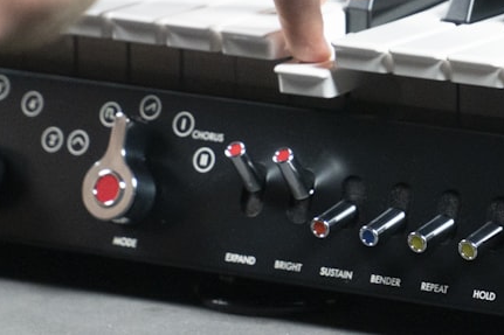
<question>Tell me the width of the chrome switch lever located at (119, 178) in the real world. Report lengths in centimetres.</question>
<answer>Looks like 2.6 cm.</answer>
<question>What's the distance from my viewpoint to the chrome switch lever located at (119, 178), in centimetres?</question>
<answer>85.6 cm.</answer>
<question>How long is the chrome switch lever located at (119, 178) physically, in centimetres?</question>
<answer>My estimate is 3.9 cm.</answer>
